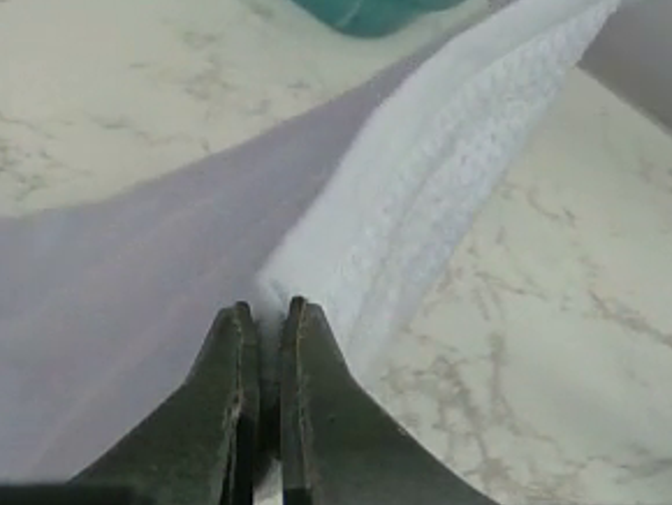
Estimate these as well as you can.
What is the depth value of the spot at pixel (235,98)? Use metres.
0.669 metres
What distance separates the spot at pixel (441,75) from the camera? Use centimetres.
18.5 centimetres
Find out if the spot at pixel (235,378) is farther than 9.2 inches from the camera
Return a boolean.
false
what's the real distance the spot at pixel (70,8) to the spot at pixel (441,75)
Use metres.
0.549 metres
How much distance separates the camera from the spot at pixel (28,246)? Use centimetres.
55.6 centimetres
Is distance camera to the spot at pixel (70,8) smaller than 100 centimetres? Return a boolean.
true
